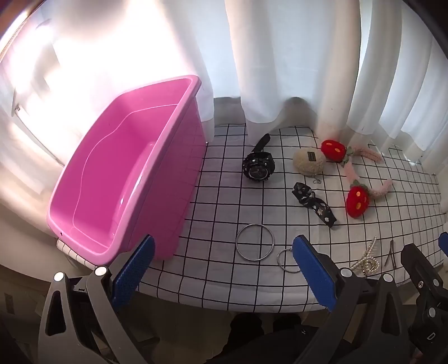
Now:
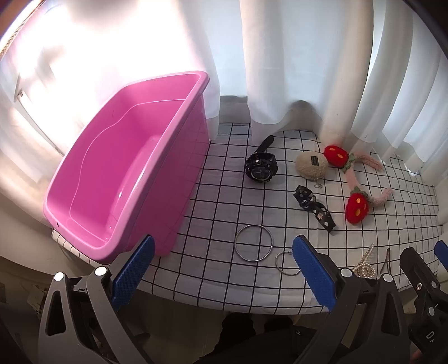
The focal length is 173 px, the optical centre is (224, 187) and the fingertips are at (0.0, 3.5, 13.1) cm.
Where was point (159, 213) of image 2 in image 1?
[160, 217]
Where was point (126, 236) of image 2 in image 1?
[126, 239]
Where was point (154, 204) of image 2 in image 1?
[154, 209]
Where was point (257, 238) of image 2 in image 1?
[258, 237]
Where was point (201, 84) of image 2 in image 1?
[193, 88]
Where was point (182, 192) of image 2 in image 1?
[182, 195]
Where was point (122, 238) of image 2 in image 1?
[123, 241]
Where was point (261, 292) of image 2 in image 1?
[264, 291]
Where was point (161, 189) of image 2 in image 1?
[160, 194]
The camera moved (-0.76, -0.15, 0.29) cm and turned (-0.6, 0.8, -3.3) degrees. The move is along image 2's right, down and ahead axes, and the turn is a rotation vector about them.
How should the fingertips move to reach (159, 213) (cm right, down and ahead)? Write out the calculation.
Match in image 1: (160, 217)
Lens distortion: small
Corrected for the turn = (160, 217) rotated by (0.6, -0.8, 3.3) degrees = (156, 211)
Disparity in x = 156 - 159 = -3 px, too small to triangulate
Depth by eye ≈ 23.2 cm
Right of the camera ≈ -9.3 cm
Down from the camera ≈ 3.7 cm
Offset = (right, down, depth) - fingertips = (-9.3, 3.7, 23.2) - (0.0, 3.5, 13.1) = (-9.3, 0.2, 10.1) cm
Between the fingers? no
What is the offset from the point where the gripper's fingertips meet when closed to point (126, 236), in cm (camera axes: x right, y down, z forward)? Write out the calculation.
Match in image 1: (126, 239)
Lens distortion: too large to triangulate
Depth by eye ≈ 14.4 cm
Right of the camera ≈ -9.6 cm
Down from the camera ≈ 4.7 cm
Offset = (right, down, depth) - fingertips = (-9.6, 4.7, 14.4) - (0.0, 3.5, 13.1) = (-9.6, 1.2, 1.3) cm
Between the fingers? no
